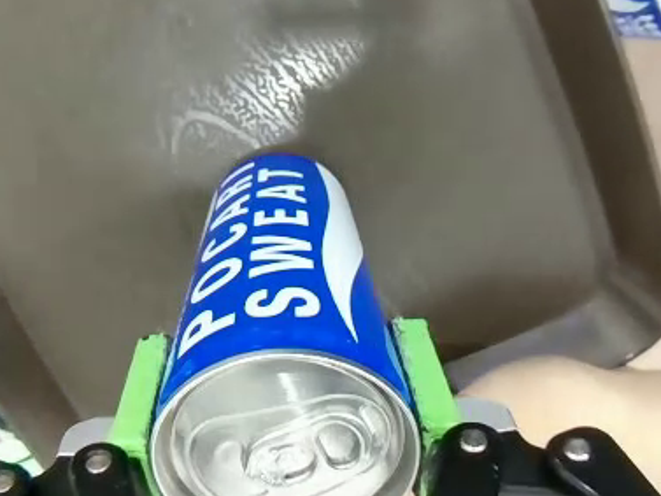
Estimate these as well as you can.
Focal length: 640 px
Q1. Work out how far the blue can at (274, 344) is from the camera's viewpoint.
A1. It's roughly 4.3 inches from the lens.

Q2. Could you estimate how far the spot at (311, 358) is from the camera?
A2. Its depth is about 4.2 inches.

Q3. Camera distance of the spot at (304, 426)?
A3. The spot at (304, 426) sits about 4.5 inches away.

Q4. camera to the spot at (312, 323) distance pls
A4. The spot at (312, 323) sits about 4.5 inches away.

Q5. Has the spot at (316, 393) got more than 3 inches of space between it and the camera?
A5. yes

